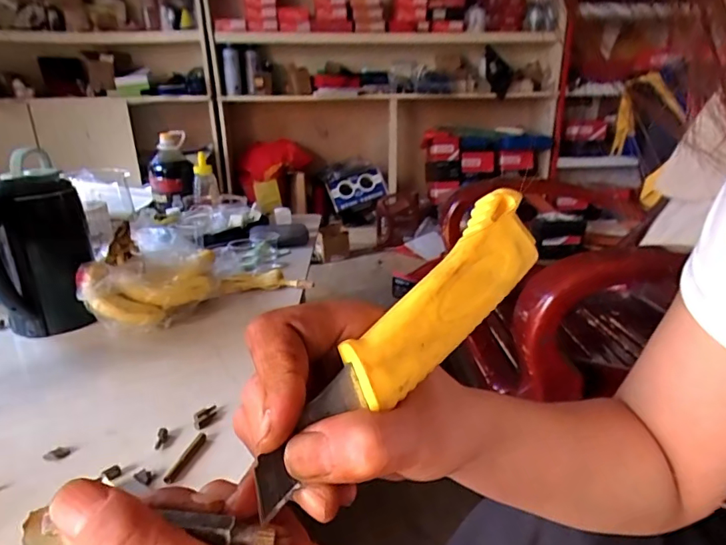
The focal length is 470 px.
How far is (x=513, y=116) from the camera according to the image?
2535 millimetres

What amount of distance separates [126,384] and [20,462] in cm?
16.0

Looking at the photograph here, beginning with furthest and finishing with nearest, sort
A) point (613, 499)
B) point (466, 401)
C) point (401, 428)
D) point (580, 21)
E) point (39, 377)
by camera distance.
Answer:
point (580, 21)
point (39, 377)
point (613, 499)
point (466, 401)
point (401, 428)

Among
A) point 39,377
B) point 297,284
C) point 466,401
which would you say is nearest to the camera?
point 466,401

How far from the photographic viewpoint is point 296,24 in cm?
208.5

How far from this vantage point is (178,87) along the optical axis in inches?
87.35

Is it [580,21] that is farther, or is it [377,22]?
[580,21]

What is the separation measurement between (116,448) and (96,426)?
5.5cm

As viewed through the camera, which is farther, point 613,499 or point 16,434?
point 16,434

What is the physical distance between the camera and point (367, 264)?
2261 millimetres

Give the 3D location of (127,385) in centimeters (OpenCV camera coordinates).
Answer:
(-32.1, 15.4, 64.8)

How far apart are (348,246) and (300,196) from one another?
473 mm

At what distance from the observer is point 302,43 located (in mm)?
2259

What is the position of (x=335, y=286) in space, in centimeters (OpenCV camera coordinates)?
(-11.7, 6.0, 200.2)

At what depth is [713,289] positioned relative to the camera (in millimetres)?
274

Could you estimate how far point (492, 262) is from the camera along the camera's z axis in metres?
0.209

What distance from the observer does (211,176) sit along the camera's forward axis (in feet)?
4.446

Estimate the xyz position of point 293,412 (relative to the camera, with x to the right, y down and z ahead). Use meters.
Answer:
(-0.023, 0.046, 0.157)

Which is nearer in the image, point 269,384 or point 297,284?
point 269,384

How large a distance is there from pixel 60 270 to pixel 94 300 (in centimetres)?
13.2

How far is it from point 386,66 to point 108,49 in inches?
54.28

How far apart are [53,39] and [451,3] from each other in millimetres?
1755

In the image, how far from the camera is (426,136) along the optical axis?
245.0 centimetres
